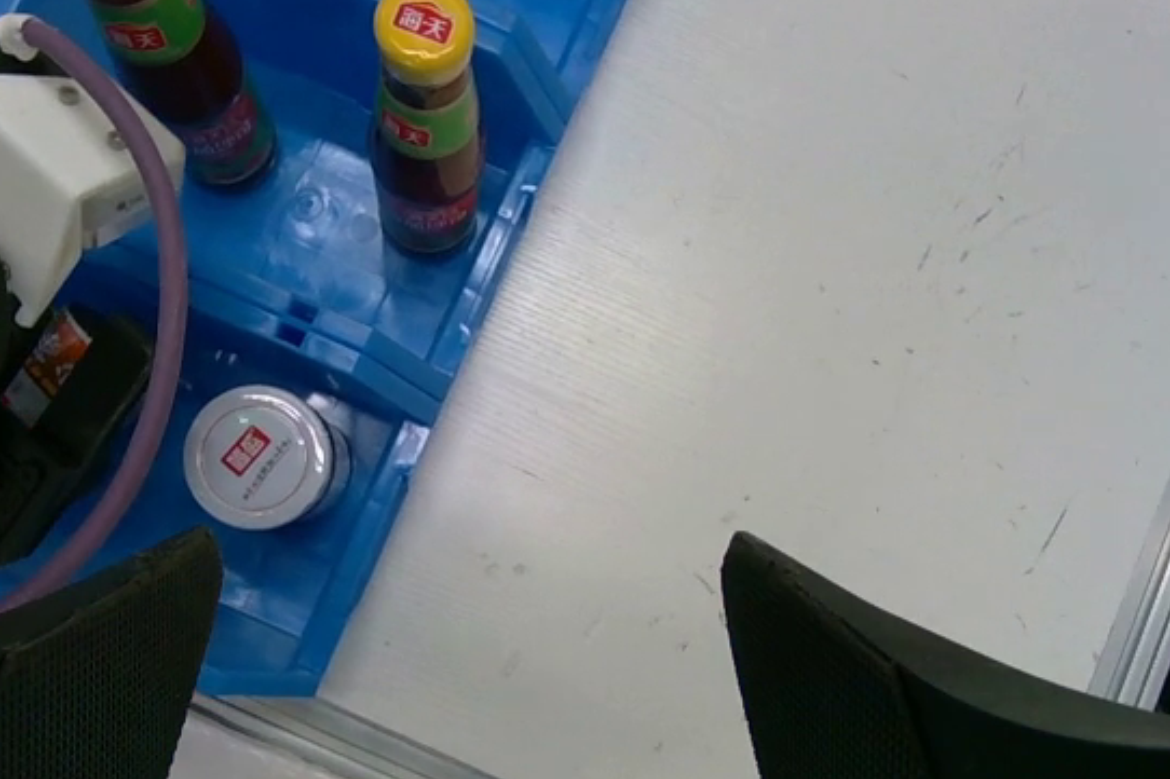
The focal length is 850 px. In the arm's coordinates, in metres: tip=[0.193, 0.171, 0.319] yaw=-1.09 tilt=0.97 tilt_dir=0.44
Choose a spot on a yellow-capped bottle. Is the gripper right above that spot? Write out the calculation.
Yellow-capped bottle: pixel (428, 141)
Spot straight below the gripper: (456, 535)
Gap right in the image ≈ -0.014 m
Gap up in the image ≈ 0.151 m
Image right, in the arm's axes = (cos(yaw), sin(yaw)) = (cos(-1.09), sin(-1.09)) = (0.462, -0.887)
Image up, in the arm's axes = (-sin(yaw), cos(yaw)) = (0.887, 0.462)
Move = gap right · image right + gap up · image up = -0.014 · (0.462, -0.887) + 0.151 · (0.887, 0.462) = (0.127, 0.082) m
New position = tip + move = (0.193, 0.171) + (0.127, 0.082) = (0.320, 0.253) m
Distance to move = √(0.127² + 0.082²) = 0.151 m
Lined up (within 0.02 m)? 0.151 ≥ 0.02, so no
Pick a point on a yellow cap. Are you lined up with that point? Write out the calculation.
Yellow cap: pixel (424, 22)
Spot straight below the gripper: (456, 535)
Gap right in the image ≈ -0.015 m
Gap up in the image ≈ 0.169 m
Image right, in the arm's axes = (cos(yaw), sin(yaw)) = (cos(-1.09), sin(-1.09)) = (0.462, -0.887)
Image up, in the arm's axes = (-sin(yaw), cos(yaw)) = (0.887, 0.462)
Move = gap right · image right + gap up · image up = -0.015 · (0.462, -0.887) + 0.169 · (0.887, 0.462) = (0.143, 0.091) m
New position = tip + move = (0.193, 0.171) + (0.143, 0.091) = (0.336, 0.262) m
Distance to move = √(0.143² + 0.091²) = 0.169 m
Lined up (within 0.02 m)? 0.169 ≥ 0.02, so no
